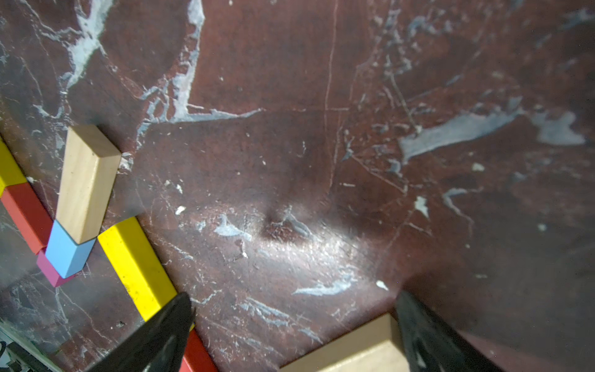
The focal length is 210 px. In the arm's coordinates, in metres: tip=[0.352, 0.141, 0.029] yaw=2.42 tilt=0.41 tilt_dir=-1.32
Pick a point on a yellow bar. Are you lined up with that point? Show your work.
Yellow bar: at (129, 251)
Spot straight below the gripper: (305, 275)
Offset right in the image ≈ -0.123 m
Offset up in the image ≈ -0.006 m, ignoring height (the point only appears above the landing spot because of the viewpoint)
Image right, in the arm's axes = (cos(yaw), sin(yaw)) = (cos(2.42), sin(2.42)) = (-0.751, 0.661)
Image up, in the arm's axes = (-sin(yaw), cos(yaw)) = (-0.661, -0.751)
Move = offset right × image right + offset up × image up = -0.123 × (-0.751, 0.661) + (-0.006) × (-0.661, -0.751) = (0.096, -0.077) m
Goal = tip + move = (0.352, 0.141) + (0.096, -0.077) = (0.448, 0.064) m
Length of the move = √(0.096² + (-0.077)²) = 0.123 m
Lined up (within 0.02 m)? 0.123 ≥ 0.02, so no
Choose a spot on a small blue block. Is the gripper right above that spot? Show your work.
Small blue block: at (67, 254)
Spot straight below the gripper: (305, 275)
Offset right in the image ≈ -0.210 m
Offset up in the image ≈ -0.028 m, ignoring height (the point only appears above the landing spot because of the viewpoint)
Image right, in the arm's axes = (cos(yaw), sin(yaw)) = (cos(2.42), sin(2.42)) = (-0.751, 0.661)
Image up, in the arm's axes = (-sin(yaw), cos(yaw)) = (-0.661, -0.751)
Move = offset right × image right + offset up × image up = -0.210 × (-0.751, 0.661) + (-0.028) × (-0.661, -0.751) = (0.176, -0.118) m
Goal = tip + move = (0.352, 0.141) + (0.176, -0.118) = (0.528, 0.023) m
Length of the move = √(0.176² + (-0.118)²) = 0.212 m
Lined up (within 0.02 m)? 0.212 ≥ 0.02, so no
